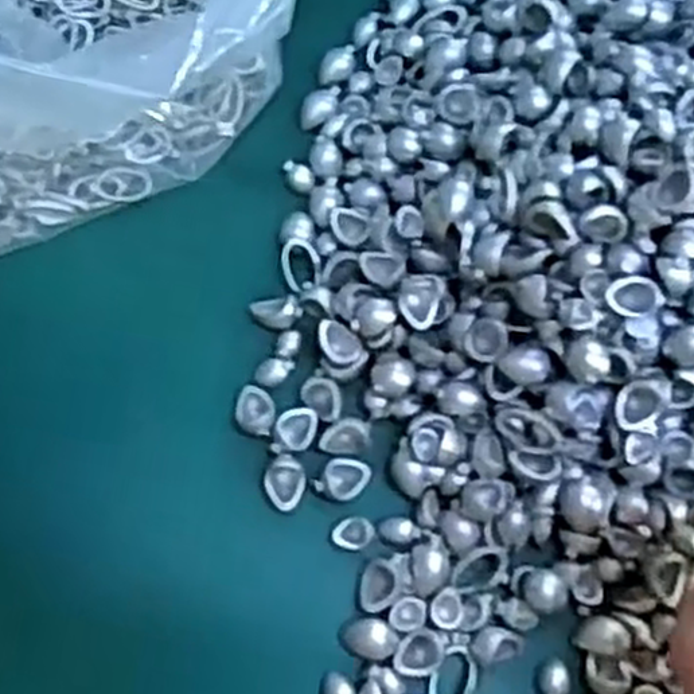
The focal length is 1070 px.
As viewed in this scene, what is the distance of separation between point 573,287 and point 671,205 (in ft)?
0.099

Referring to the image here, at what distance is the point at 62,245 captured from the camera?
0.286m

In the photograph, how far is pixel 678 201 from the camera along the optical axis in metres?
0.270

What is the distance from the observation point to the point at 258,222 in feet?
0.969

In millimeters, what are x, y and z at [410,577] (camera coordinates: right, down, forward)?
(14, 55, 271)

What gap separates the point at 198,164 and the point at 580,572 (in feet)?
0.468

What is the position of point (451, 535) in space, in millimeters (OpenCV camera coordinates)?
(24, 45, 275)

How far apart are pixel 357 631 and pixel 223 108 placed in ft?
0.459

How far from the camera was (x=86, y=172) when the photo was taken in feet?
0.934

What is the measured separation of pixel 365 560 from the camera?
272mm

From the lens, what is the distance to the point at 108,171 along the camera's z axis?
0.286 meters

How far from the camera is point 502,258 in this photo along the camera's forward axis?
0.895 ft

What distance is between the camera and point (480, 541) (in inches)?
10.85

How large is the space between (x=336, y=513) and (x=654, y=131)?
12.2 centimetres

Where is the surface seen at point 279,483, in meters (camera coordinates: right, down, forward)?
(-0.018, 0.034, 0.273)

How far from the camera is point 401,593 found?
0.885 ft

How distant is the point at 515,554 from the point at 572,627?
0.021 meters
